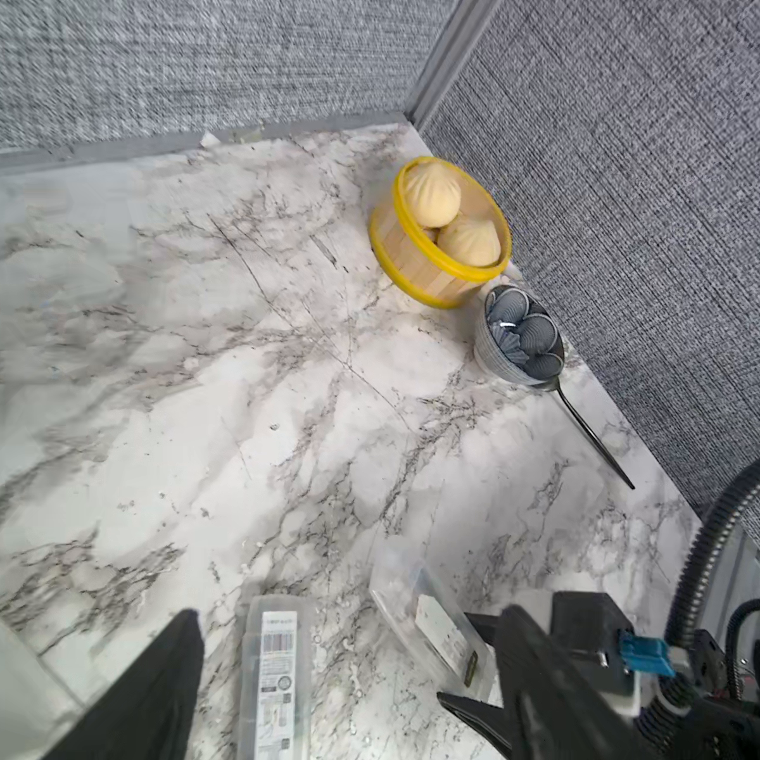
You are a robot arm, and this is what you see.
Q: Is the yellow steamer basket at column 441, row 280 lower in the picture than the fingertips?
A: no
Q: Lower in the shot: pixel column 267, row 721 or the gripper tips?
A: pixel column 267, row 721
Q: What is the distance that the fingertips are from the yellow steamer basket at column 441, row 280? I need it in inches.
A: 16.6
